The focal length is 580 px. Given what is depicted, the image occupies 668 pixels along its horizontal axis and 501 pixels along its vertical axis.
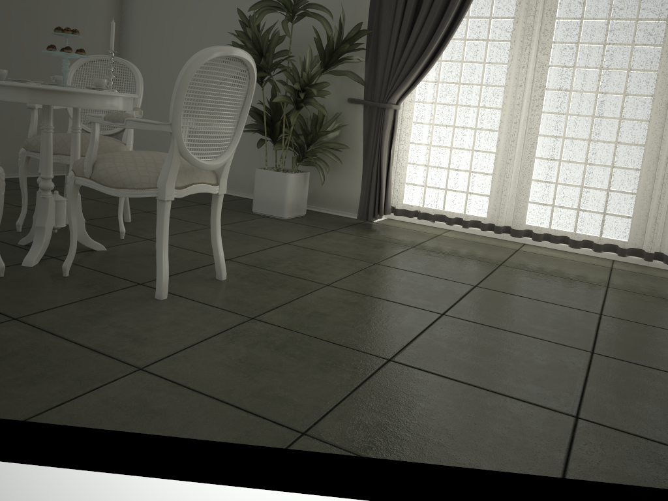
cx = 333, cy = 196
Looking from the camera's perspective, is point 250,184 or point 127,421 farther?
point 250,184

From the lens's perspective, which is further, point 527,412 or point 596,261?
point 596,261

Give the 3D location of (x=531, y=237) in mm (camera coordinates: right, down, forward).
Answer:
(1407, 298, 4107)

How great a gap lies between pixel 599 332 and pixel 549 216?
1598mm

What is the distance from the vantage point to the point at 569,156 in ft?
12.8

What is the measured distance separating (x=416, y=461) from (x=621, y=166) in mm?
3028

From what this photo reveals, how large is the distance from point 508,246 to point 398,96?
53.8 inches

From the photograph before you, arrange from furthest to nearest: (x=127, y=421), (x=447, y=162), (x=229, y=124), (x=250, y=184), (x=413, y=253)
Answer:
1. (x=250, y=184)
2. (x=447, y=162)
3. (x=413, y=253)
4. (x=229, y=124)
5. (x=127, y=421)

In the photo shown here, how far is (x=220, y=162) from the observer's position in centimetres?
252

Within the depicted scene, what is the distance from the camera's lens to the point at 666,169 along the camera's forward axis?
361 cm

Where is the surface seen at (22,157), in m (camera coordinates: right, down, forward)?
(-1.72, -0.21, 3.17)

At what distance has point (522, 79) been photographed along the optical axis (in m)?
3.98

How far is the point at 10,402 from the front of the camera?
1.51 metres

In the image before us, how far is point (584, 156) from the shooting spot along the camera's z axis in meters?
3.84

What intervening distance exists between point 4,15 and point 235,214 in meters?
2.63

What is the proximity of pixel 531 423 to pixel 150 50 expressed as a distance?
5120 mm

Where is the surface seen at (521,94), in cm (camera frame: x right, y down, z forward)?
(130, -71, 399)

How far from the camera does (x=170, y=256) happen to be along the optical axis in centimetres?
305

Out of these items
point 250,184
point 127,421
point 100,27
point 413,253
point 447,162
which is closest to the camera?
point 127,421

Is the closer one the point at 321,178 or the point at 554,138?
the point at 554,138

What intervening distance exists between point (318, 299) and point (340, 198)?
2.28 meters

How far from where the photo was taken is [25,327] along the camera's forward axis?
6.52ft

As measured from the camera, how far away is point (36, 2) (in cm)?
503
